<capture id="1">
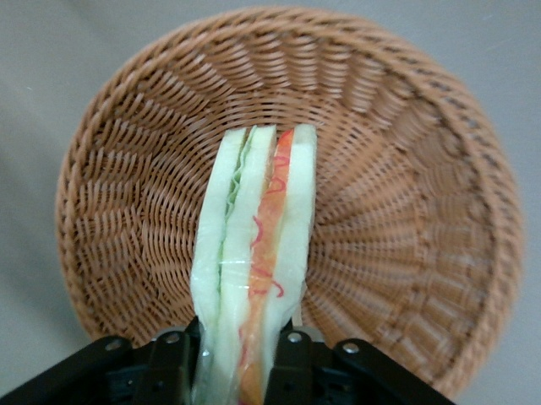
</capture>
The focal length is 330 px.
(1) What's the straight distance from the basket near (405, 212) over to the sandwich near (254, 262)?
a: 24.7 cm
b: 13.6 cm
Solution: b
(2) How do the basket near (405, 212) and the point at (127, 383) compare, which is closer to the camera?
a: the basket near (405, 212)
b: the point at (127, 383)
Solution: b
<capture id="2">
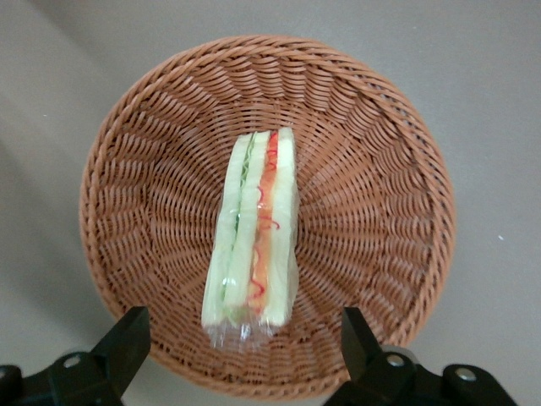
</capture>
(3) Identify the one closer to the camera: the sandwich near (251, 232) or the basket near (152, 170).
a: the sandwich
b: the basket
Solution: a
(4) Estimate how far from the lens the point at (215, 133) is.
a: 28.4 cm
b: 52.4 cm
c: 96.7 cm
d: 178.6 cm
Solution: a
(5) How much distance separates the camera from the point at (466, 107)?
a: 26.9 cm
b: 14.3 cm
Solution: a
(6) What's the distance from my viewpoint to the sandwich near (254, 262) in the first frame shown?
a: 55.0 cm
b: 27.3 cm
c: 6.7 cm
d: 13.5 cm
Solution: d
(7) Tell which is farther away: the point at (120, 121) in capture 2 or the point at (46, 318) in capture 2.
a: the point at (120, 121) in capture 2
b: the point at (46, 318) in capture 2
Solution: b
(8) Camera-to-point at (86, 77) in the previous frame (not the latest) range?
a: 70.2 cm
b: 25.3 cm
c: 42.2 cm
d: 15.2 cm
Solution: b
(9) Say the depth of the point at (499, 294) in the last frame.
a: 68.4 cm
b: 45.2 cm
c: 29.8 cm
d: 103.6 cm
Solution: c
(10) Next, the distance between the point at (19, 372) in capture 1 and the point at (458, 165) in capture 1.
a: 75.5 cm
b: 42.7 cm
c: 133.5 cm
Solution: b
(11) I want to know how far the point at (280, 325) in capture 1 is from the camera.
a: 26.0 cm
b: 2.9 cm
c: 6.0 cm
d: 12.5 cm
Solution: d
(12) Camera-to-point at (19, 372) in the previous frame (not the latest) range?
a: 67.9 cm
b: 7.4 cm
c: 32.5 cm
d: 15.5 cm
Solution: c
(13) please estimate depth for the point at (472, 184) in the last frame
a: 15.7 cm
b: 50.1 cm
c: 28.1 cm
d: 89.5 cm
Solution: c
